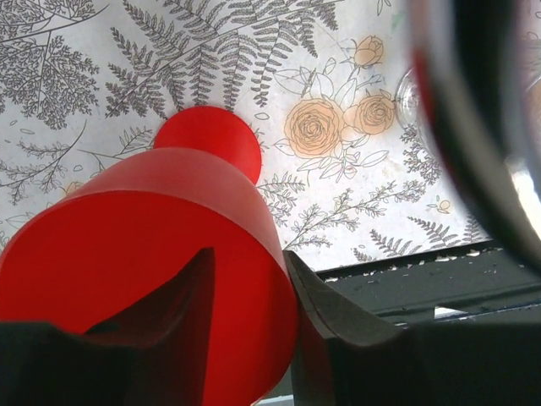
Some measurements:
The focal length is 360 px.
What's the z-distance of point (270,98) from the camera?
~236 mm
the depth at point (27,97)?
~226 mm
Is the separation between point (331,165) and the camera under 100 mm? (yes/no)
No
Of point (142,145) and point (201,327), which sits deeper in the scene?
Point (142,145)
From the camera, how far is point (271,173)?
~257 mm
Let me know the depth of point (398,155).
~257 mm
